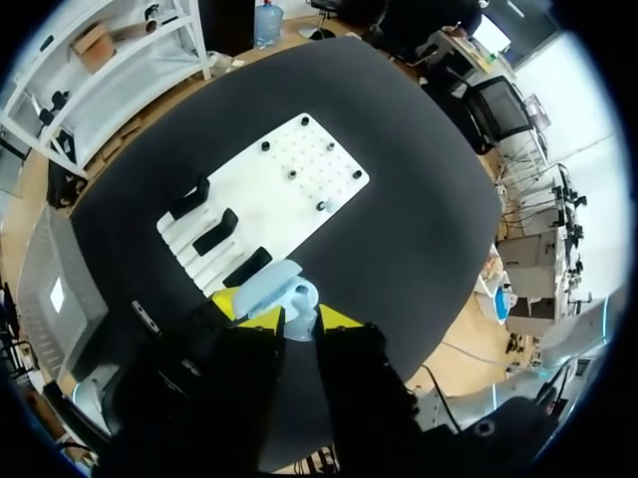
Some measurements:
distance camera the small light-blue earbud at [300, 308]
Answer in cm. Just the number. 11.5
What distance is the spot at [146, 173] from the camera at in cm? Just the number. 25.6
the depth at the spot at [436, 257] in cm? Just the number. 33.1
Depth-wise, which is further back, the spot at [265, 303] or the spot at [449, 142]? spot at [449, 142]
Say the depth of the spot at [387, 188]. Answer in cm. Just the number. 32.8
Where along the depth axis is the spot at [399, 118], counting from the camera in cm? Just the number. 36.5
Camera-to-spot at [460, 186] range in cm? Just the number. 37.4
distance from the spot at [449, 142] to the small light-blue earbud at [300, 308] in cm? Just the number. 51.4
